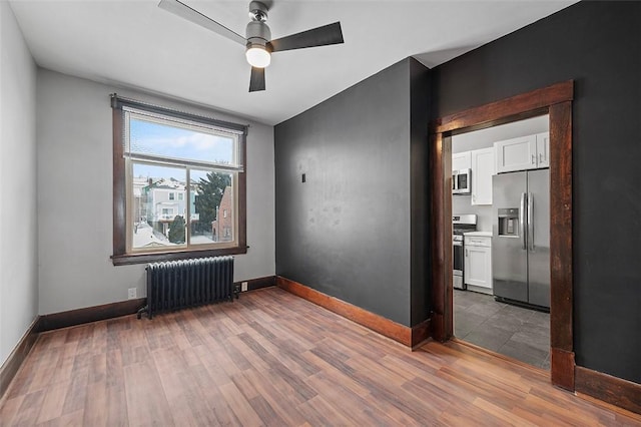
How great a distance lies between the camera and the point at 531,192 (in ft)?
11.9

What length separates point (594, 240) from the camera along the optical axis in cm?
181

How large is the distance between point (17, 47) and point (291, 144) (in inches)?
113

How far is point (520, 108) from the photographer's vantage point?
83.1 inches

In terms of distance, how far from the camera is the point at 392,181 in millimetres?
2699

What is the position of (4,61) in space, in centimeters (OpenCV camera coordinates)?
(-221, -106, 187)

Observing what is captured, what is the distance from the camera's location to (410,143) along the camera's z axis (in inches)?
100

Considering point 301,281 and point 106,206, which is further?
point 301,281

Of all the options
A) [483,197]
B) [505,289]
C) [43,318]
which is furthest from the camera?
[483,197]

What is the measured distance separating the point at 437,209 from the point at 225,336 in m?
2.50

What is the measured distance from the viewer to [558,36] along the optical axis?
195 cm

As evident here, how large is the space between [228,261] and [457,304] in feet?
10.8

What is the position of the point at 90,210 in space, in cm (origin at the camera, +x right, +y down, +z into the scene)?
(-262, -3, 305)

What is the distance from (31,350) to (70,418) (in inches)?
52.8

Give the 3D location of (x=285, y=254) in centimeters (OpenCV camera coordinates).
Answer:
(-56, 66, 436)

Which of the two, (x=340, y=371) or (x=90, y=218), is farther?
(x=90, y=218)

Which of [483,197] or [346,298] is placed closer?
[346,298]

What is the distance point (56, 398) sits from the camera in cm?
181

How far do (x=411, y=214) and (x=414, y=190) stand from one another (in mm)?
226

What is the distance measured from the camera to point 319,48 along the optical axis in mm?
2449

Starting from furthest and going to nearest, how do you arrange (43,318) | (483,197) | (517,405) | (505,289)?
(483,197) → (505,289) → (43,318) → (517,405)

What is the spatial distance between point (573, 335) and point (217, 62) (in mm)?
3760

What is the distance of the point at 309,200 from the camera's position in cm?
387
